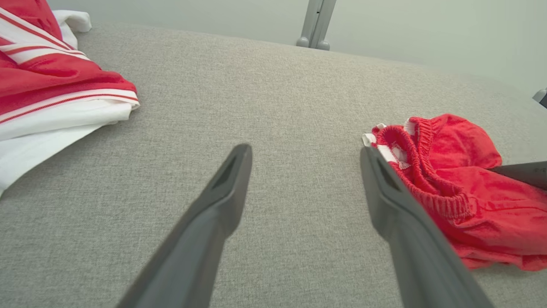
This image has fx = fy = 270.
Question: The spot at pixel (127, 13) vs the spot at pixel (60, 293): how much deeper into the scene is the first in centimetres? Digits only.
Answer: 54.4

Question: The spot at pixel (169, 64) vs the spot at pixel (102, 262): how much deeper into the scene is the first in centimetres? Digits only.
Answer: 15.1

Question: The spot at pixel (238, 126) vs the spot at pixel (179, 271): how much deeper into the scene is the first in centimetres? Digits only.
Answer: 21.6

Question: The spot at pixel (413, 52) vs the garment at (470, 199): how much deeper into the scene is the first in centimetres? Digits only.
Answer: 67.0

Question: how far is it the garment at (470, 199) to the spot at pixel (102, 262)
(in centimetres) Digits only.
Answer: 26.1

